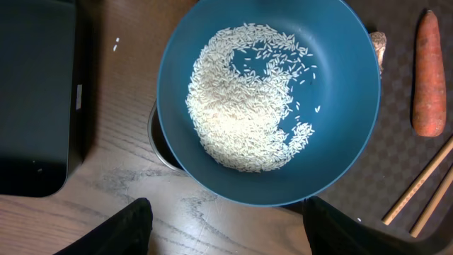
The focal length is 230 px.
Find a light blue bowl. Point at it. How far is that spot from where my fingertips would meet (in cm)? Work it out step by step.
Where the fingertips would meet: at (226, 209), depth ~ 9.5 cm
Light blue bowl: at (323, 21), depth ~ 21.7 cm
Forward = object depth - fingertip depth = 21.7 - 9.5 = 12.2 cm
Right of the fingertips ~ 9.0 cm
Down from the fingertips ~ -13.5 cm
Straight-line distance = sqrt(forward**2 + right**2 + down**2) = sqrt(12.2**2 + 9.0**2 + (-13.5)**2) = 20.3 cm
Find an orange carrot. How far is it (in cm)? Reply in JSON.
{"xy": [429, 96], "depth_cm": 24.3}
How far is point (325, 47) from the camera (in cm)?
23.3
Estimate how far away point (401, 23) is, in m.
0.252
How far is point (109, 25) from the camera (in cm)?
22.4
